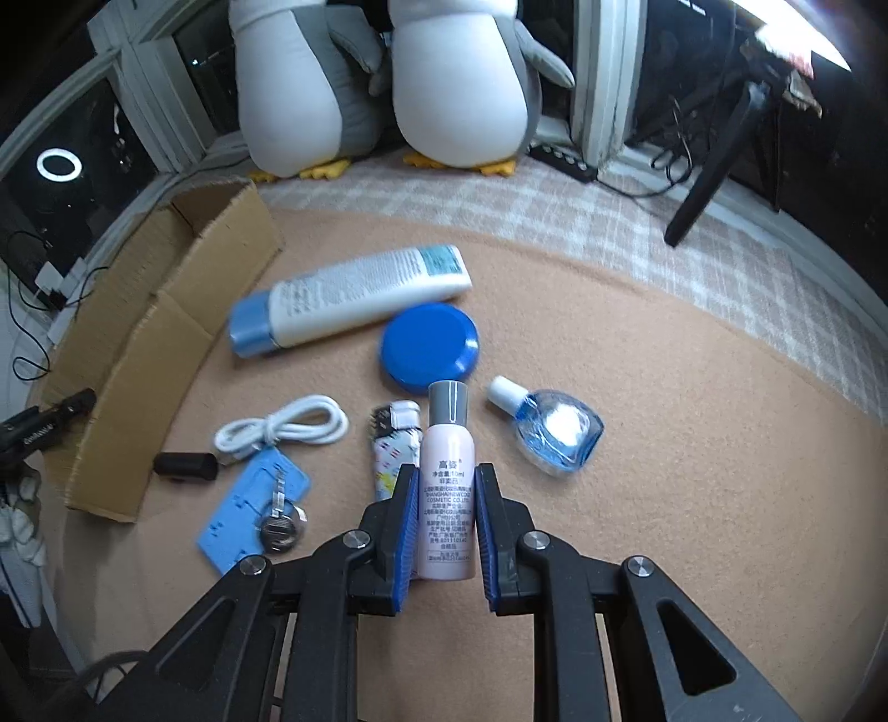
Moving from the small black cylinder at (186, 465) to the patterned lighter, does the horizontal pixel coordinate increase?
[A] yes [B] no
A
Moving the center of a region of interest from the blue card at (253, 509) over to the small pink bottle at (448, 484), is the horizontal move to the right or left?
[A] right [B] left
A
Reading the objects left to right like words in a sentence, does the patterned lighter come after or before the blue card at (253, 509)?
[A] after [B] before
A
